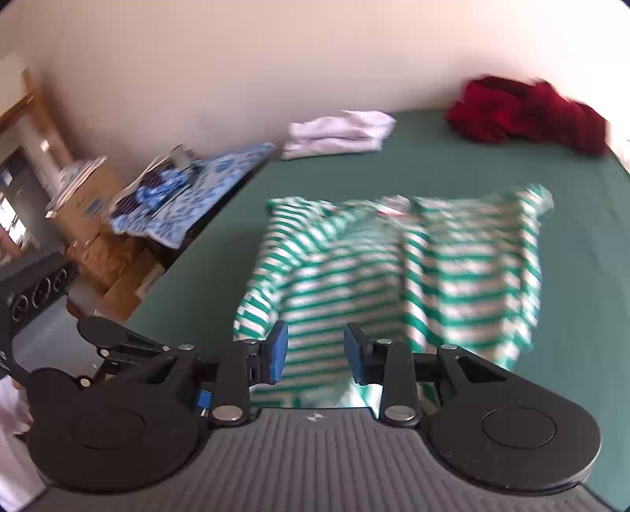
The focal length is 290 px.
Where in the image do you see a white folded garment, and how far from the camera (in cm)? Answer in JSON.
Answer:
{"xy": [339, 132], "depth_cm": 56.6}

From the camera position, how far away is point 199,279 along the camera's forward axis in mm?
412

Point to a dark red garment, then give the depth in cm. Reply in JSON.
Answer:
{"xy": [528, 114], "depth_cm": 38.0}

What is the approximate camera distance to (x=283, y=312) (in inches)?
9.91

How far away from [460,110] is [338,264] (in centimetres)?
45.9

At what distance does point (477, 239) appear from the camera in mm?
214

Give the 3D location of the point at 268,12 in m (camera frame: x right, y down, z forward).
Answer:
(-0.122, -0.673, 0.593)

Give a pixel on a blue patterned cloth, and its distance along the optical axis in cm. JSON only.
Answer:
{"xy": [205, 185], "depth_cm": 76.2}

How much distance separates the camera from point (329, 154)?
0.586 meters

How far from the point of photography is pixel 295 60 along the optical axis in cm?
69.2

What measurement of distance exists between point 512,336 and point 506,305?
0.075 ft

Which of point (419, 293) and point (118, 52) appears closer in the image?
point (419, 293)

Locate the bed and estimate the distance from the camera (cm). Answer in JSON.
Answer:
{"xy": [453, 158], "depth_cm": 42.7}

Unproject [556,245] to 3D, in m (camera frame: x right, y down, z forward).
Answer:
(0.264, -0.012, 0.236)

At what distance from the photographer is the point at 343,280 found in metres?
0.248

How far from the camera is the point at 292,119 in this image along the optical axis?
0.844 m

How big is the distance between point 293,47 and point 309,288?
2.397 feet

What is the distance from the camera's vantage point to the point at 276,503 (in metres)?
0.033

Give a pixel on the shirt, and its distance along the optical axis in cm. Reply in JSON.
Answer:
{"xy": [394, 268], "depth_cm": 23.0}

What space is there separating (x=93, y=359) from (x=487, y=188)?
473 millimetres

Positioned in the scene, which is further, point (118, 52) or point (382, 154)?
point (118, 52)

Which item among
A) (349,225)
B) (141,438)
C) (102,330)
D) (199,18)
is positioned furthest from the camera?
(199,18)
